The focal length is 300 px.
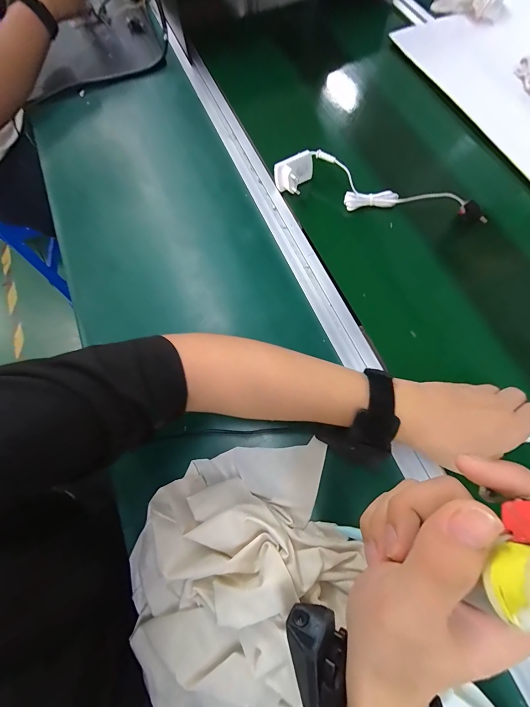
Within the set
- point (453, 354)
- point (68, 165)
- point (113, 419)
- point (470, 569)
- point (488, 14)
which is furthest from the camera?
point (488, 14)

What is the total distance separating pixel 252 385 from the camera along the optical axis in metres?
0.26

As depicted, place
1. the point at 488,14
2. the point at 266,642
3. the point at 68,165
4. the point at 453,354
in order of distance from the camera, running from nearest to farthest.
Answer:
the point at 266,642, the point at 453,354, the point at 68,165, the point at 488,14

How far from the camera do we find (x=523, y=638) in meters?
0.11

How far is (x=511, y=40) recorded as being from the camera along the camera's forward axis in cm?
56.2

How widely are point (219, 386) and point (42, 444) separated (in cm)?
12.9

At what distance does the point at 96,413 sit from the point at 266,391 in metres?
0.13

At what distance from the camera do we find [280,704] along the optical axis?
245mm

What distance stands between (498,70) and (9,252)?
1.93 meters

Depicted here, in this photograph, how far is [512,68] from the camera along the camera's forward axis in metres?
0.52

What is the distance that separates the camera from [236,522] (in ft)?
0.89

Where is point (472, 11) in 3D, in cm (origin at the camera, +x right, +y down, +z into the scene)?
(40.3, -66.5, 57.5)

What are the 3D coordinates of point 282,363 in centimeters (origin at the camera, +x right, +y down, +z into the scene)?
(1.6, 0.9, 26.4)

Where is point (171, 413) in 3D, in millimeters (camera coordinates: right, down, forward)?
(-79, 50, 248)

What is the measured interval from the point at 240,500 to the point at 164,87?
72.6 centimetres

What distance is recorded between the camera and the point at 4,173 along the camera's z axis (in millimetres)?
774

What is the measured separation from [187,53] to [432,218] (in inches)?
22.29

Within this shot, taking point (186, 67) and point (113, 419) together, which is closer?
point (113, 419)

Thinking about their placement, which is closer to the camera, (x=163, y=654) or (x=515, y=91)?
(x=163, y=654)

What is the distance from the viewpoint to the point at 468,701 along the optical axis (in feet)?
0.77

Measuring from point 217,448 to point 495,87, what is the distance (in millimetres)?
743

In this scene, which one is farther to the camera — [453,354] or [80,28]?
[80,28]

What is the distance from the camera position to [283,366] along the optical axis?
0.26 metres
